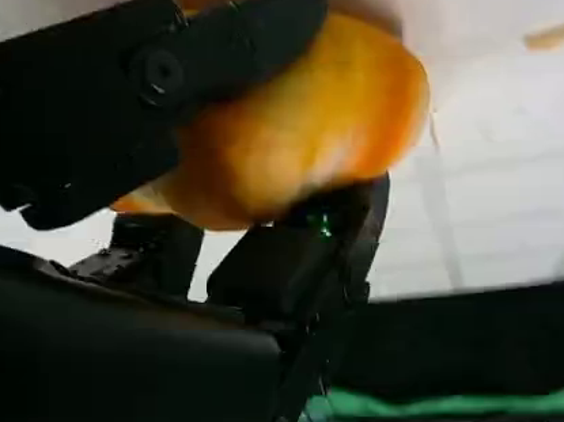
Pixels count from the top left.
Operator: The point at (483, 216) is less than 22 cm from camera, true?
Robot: No
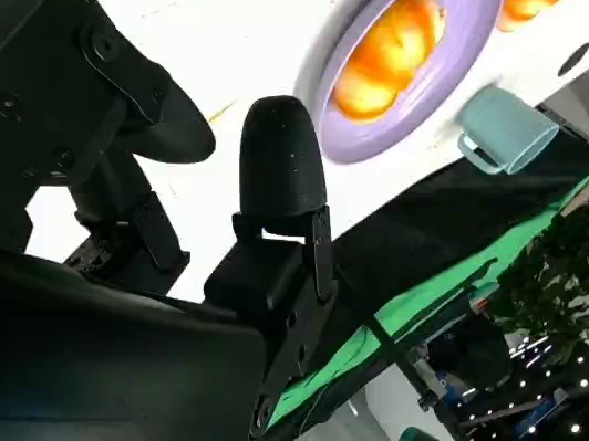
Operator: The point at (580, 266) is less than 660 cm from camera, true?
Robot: Yes
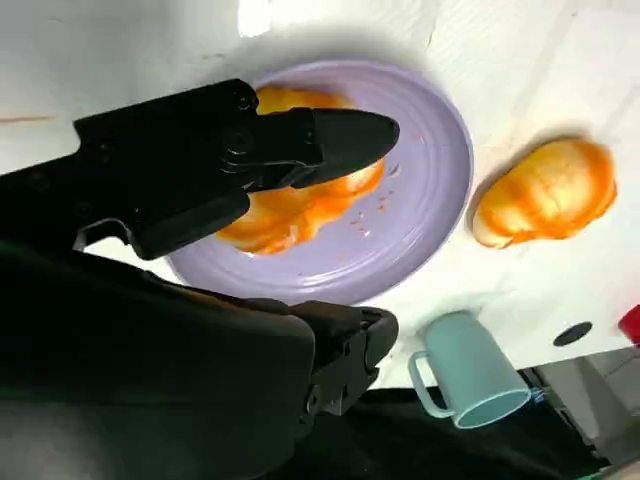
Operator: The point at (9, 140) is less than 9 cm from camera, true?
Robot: No
